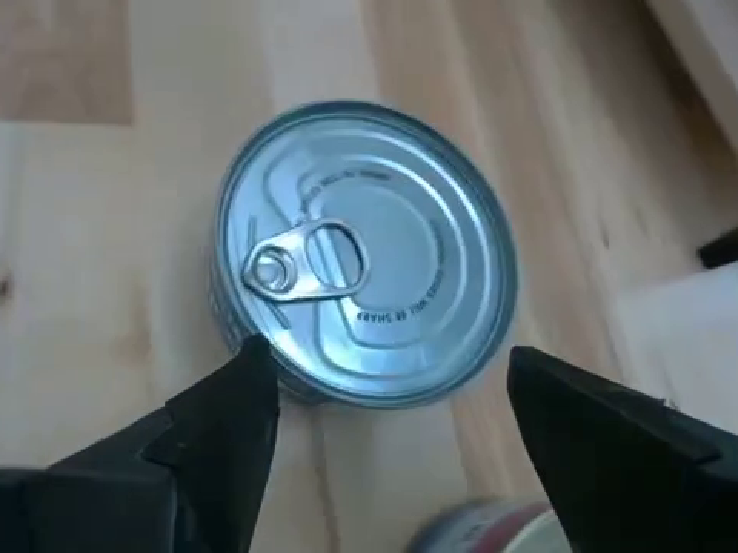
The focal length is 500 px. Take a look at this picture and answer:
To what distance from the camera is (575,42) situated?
252 mm

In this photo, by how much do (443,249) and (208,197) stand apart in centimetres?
7.3

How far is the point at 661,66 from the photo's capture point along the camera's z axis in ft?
0.90

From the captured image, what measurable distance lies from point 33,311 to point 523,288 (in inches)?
6.16

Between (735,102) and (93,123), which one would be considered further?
(735,102)

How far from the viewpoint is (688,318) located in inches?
8.59

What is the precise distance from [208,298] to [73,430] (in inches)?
1.83

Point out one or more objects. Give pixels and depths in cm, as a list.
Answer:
- silver pull-tab lid (363,277): 12.2 cm

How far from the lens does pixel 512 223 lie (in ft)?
0.64

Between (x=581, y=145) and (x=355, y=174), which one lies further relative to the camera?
(x=581, y=145)

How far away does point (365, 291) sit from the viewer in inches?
4.83

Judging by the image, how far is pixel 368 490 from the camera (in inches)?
5.57

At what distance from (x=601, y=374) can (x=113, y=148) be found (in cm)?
18.5

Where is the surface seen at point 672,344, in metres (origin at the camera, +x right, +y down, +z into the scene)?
(0.126, 0.029, 0.209)

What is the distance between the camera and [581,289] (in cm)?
19.9

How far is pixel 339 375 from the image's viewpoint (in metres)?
0.11

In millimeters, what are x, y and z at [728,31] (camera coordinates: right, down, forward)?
(155, -106, 217)

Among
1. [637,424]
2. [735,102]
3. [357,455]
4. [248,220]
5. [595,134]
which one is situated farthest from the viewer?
[595,134]
